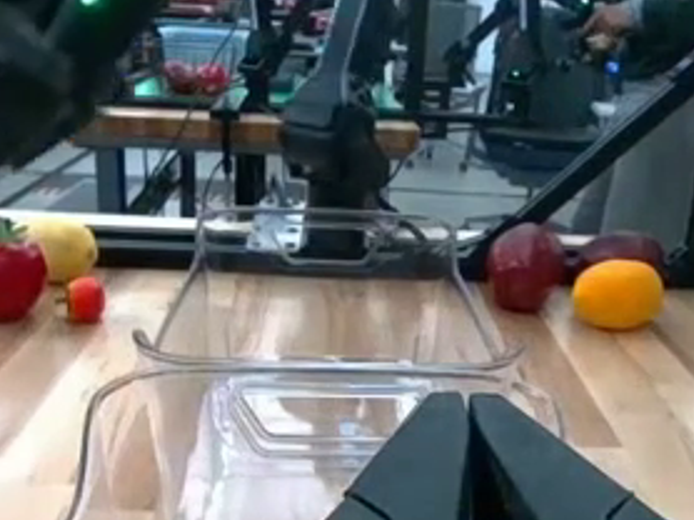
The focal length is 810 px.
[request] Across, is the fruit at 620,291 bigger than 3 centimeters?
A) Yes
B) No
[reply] A
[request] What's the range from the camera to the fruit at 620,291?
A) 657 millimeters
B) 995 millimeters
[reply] A
